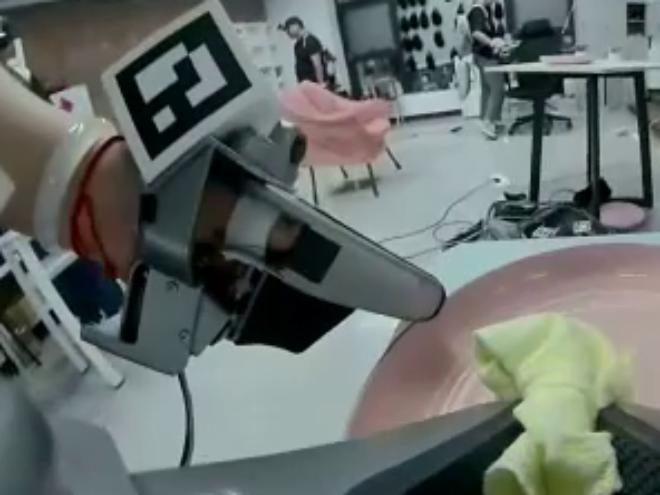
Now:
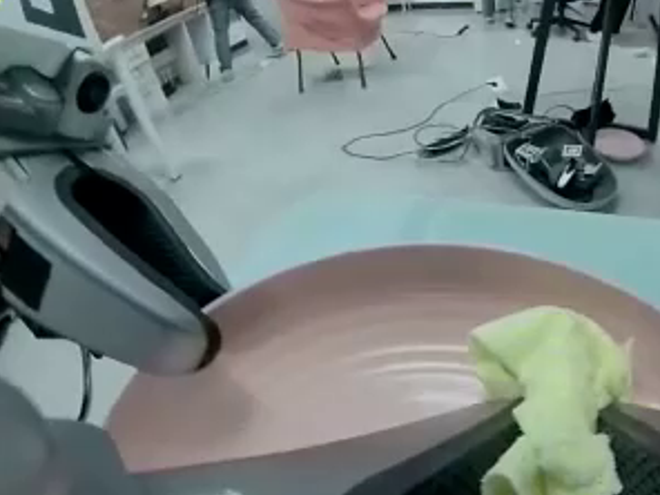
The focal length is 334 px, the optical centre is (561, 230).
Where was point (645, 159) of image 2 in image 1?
[647, 223]
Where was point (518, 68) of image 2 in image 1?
[516, 163]
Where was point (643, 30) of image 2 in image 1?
[618, 111]
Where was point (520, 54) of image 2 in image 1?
[514, 151]
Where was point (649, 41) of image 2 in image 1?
[627, 120]
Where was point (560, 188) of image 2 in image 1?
hidden
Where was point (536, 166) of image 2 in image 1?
hidden
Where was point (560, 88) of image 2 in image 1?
[558, 174]
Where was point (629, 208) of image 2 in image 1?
hidden
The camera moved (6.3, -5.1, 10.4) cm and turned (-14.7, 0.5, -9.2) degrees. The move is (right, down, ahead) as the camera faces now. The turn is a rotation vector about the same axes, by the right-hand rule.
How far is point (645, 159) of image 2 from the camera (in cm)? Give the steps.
In image 1: (647, 223)
Lens distortion: small
Corrected for the turn = (647, 223) rotated by (14.7, -0.5, 9.2) degrees = (654, 150)
Disparity in x = 654 − 645 = 9 px, too small to triangulate
Depth by eye ≈ 150.9 cm
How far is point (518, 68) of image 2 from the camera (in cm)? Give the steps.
In image 1: (516, 163)
Lens distortion: too large to triangulate
Depth by eye ≈ 221.0 cm
